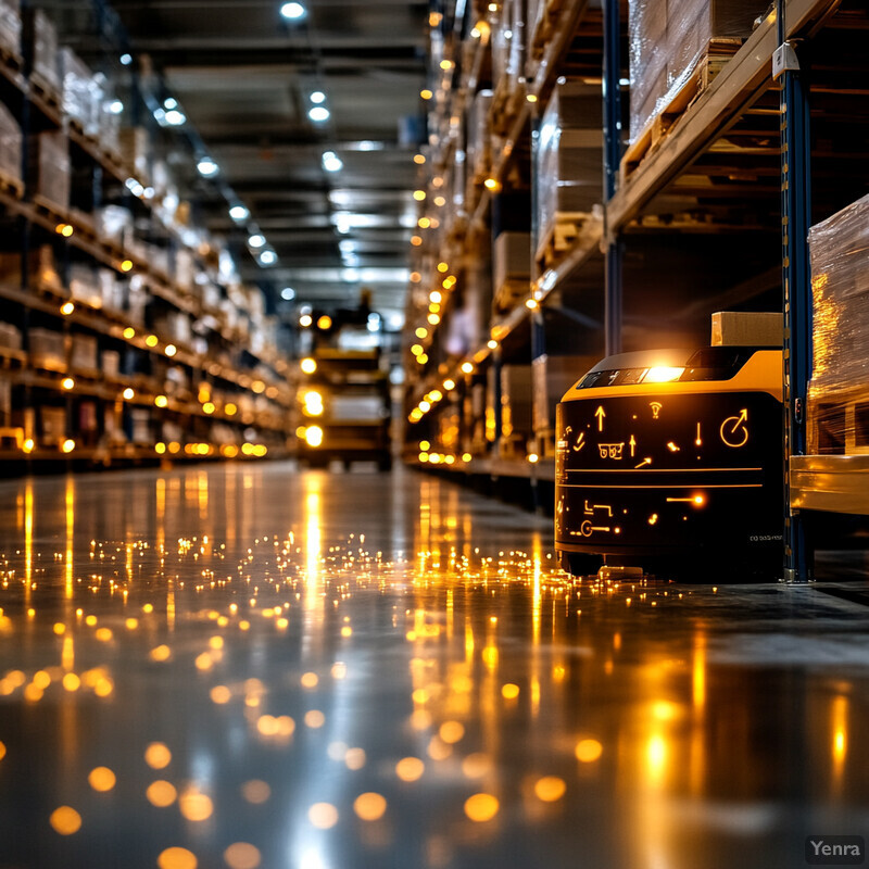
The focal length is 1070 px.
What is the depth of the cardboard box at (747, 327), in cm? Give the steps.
Edges: (710, 329), (783, 329)
True size ≈ 20.1 cm
Size in the image = 783 - 710 = 73 px
Distance = focal length * true size / size in the image = 1070 * 20.1 / 73 = 294.6 cm
